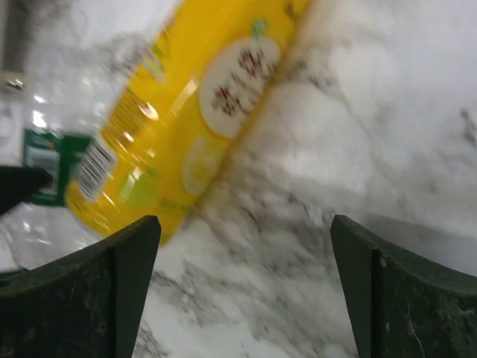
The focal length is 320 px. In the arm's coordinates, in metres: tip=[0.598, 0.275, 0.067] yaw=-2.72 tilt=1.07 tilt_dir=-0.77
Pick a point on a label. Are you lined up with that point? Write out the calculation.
Label: pixel (52, 151)
Spot straight below the gripper: (288, 217)
Error right in the image ≈ -0.162 m
Error up in the image ≈ 0.047 m
Image right, in the arm's axes = (cos(yaw), sin(yaw)) = (cos(-2.72), sin(-2.72)) = (-0.912, -0.409)
Image up, in the arm's axes = (-sin(yaw), cos(yaw)) = (0.409, -0.912)
Move = error right × image right + error up × image up = -0.162 × (-0.912, -0.409) + 0.047 × (0.409, -0.912) = (0.167, 0.023) m
New position = tip + move = (0.598, 0.275) + (0.167, 0.023) = (0.765, 0.298) m
Distance to move = √(0.167² + 0.023²) = 0.169 m
Lined up (within 0.02 m)? 0.169 ≥ 0.02, so no
